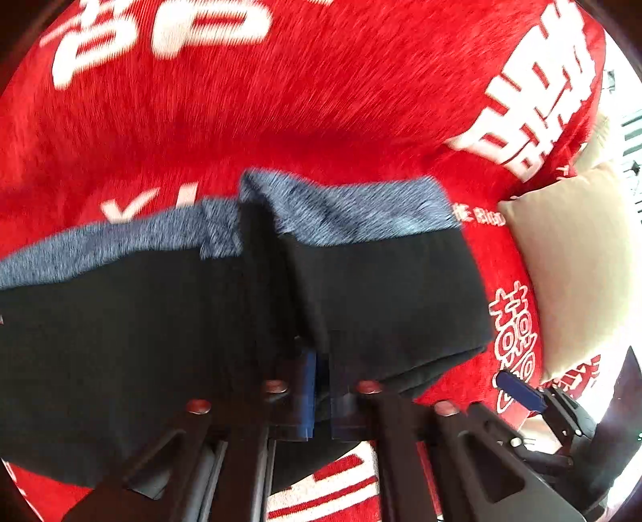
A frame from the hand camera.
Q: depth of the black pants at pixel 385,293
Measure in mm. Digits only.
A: 177
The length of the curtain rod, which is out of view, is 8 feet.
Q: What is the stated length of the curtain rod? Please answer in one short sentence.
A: The curtain rod is 8 feet long.
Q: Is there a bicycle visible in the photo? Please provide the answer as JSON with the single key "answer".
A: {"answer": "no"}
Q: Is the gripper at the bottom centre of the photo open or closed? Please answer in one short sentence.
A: The gripper is nearly closed, with only a narrow gap between its fingers.
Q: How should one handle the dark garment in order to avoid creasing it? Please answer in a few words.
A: Lift it gently and smooth it flat.
